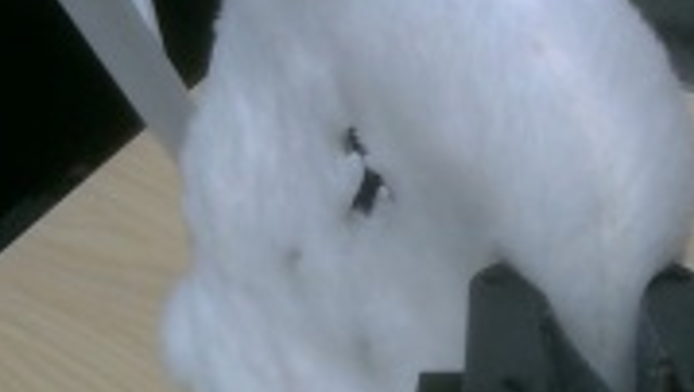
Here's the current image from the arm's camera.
### Now find how far point (467, 133) is from point (343, 258). Report lengths in centimeters.
4.5

### Give the pixel coordinates of the white plush.
(440, 133)

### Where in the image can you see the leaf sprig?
Not in frame.

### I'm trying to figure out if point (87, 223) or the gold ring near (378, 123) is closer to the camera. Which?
Not in the image.

### Point (409, 289) is it farther from camera than point (265, 149)?
No.

